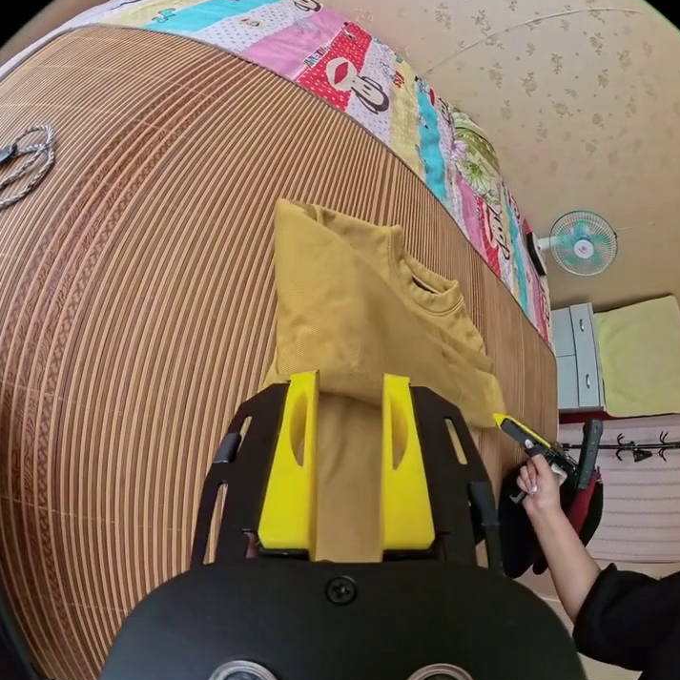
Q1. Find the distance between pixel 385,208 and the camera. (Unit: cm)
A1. 41 centimetres

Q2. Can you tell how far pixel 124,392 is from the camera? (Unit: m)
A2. 0.17 metres

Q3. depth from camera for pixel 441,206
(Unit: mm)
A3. 563 millimetres

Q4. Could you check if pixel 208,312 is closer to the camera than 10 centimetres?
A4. no

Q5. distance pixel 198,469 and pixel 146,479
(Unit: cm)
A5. 5 centimetres

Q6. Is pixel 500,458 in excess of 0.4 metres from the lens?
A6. yes

